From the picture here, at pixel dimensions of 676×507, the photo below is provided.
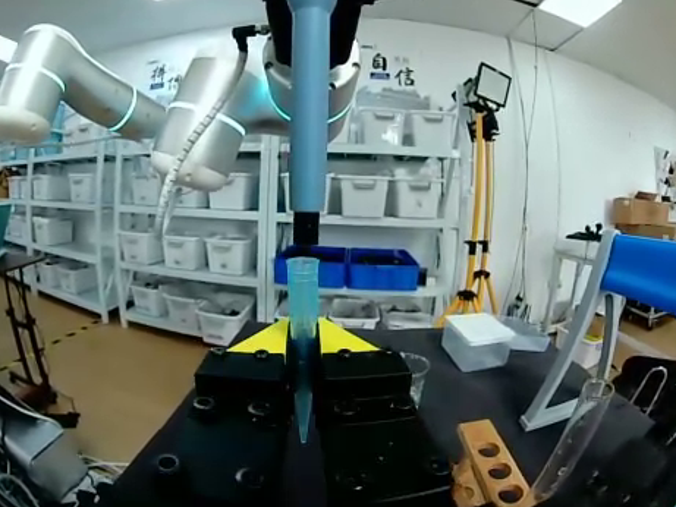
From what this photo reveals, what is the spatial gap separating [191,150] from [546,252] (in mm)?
2926

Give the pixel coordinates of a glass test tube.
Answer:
(569, 437)

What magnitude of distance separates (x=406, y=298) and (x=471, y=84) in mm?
1542

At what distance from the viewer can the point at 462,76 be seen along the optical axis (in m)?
2.119

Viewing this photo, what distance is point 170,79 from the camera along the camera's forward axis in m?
2.141

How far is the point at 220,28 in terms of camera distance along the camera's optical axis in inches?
81.29

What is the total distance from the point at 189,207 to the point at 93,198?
910 mm

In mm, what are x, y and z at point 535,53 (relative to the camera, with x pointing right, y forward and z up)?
(1981, 2040, 1777)

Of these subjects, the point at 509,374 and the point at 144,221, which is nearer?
the point at 509,374

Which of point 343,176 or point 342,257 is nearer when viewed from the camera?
point 343,176

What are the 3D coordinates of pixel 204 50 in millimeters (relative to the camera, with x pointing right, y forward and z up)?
(-155, 283, 237)

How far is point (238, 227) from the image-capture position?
7.469 ft

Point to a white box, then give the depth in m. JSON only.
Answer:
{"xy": [475, 339], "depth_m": 0.496}

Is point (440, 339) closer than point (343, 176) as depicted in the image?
Yes

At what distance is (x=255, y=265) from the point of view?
2.056 m

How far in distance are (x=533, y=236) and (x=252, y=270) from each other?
230.9 centimetres

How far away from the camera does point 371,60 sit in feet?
6.937

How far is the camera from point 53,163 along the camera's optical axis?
2133 millimetres

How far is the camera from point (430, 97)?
215.7 cm

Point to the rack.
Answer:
(493, 465)
